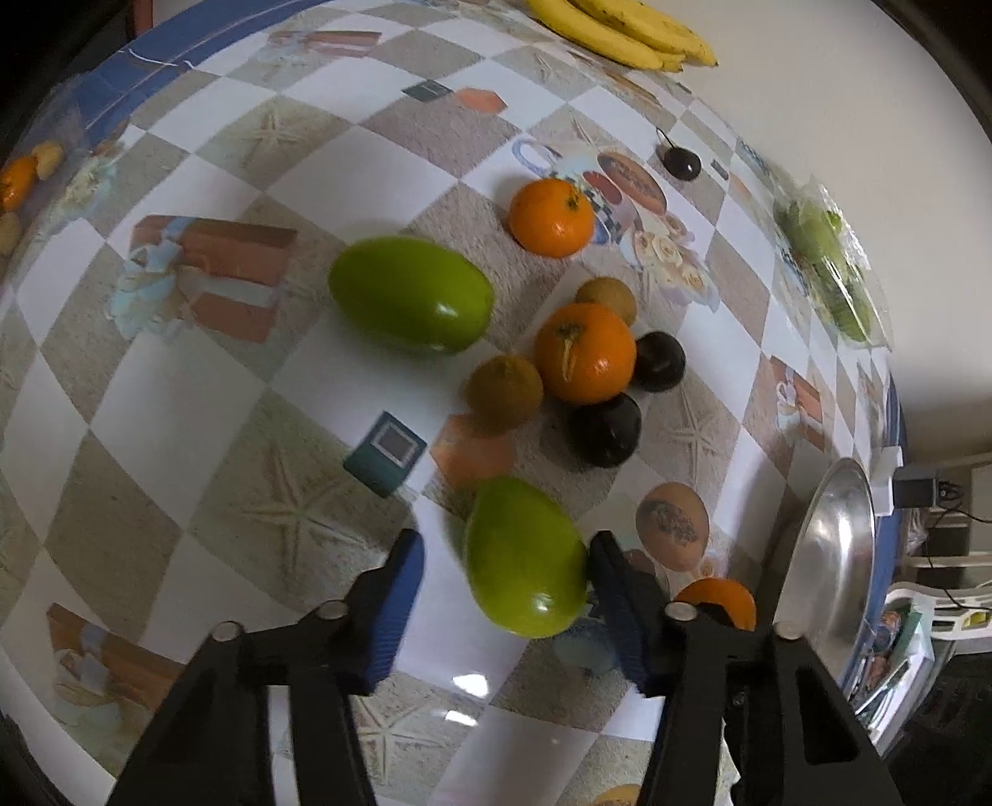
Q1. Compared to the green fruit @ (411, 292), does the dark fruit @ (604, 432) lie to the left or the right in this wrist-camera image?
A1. Right.

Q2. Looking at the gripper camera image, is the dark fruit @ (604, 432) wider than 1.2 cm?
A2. Yes.

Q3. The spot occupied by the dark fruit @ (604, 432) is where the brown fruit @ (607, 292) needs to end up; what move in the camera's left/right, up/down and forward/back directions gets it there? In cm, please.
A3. Left 0.5 cm, down 5.6 cm, back 0.7 cm.

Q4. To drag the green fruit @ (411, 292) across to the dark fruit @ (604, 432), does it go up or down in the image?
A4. Down.

